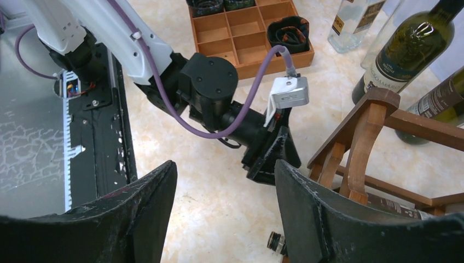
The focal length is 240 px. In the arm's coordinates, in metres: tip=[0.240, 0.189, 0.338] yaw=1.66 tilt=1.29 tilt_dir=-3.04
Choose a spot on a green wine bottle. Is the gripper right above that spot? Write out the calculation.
Green wine bottle: at (421, 38)
Where the gripper would land: (234, 215)
Offset right in the image: about 0.277 m
Offset up in the image: about 0.227 m
Image right, in the arm's axes = (cos(yaw), sin(yaw)) = (cos(1.66), sin(1.66)) = (-0.089, 0.996)
Image up, in the arm's axes = (-sin(yaw), cos(yaw)) = (-0.996, -0.089)
Move = offset right * image right + offset up * image up = 0.277 * (-0.089, 0.996) + 0.227 * (-0.996, -0.089) = (-0.251, 0.256) m
New position = tip + move = (0.240, 0.189) + (-0.251, 0.256) = (-0.011, 0.445) m
Length of the move = sqrt((-0.251)^2 + 0.256^2) = 0.359 m
Lined up (within 0.02 m)? 0.359 >= 0.02, so no
